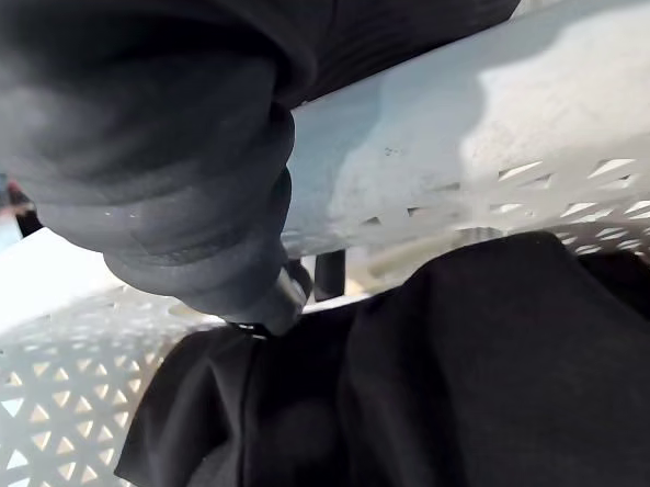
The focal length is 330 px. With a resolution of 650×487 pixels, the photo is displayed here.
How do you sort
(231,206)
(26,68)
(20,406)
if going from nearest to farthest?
(26,68) → (231,206) → (20,406)

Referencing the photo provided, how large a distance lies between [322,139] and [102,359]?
0.730 ft

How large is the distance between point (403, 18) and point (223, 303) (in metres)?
0.071

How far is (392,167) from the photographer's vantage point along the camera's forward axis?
7.8 centimetres

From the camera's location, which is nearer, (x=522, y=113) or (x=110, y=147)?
(x=110, y=147)

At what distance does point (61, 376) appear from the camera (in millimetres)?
198

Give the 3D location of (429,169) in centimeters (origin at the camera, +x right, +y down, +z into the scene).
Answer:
(2.4, -1.7, 7.8)

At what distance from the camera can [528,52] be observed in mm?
69

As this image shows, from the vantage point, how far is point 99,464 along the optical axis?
0.202m

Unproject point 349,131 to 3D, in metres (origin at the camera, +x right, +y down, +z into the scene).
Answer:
(0.005, -0.024, 0.073)

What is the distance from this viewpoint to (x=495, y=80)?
0.071 meters

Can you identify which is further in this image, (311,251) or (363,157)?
(311,251)

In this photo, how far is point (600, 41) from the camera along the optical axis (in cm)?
6.8

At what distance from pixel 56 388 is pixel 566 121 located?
0.274 meters

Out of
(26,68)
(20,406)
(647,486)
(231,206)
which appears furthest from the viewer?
(20,406)

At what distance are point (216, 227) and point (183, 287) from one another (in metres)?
0.017

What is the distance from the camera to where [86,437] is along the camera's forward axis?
0.203m

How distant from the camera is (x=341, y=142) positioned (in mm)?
74

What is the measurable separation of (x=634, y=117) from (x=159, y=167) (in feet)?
0.337

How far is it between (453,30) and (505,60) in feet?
0.042

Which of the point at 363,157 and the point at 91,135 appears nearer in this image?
the point at 91,135

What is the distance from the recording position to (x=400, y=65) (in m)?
0.070

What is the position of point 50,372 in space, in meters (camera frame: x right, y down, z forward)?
(-0.164, 0.077, 0.194)
